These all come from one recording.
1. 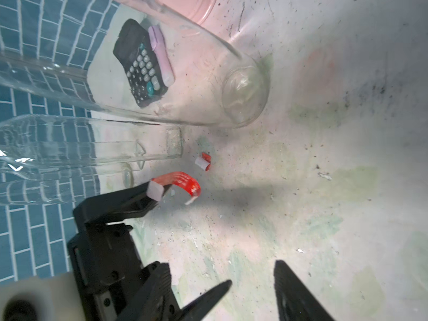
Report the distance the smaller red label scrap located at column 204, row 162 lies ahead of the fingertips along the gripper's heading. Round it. 18 cm
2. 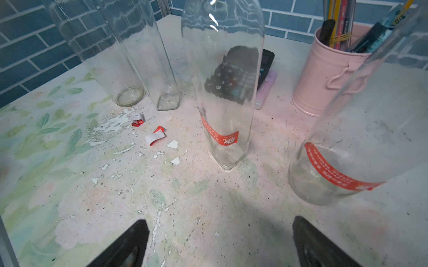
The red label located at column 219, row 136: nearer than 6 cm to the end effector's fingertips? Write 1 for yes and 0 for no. 0
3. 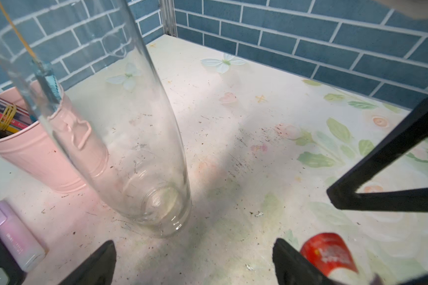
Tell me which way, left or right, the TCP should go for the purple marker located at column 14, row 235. left
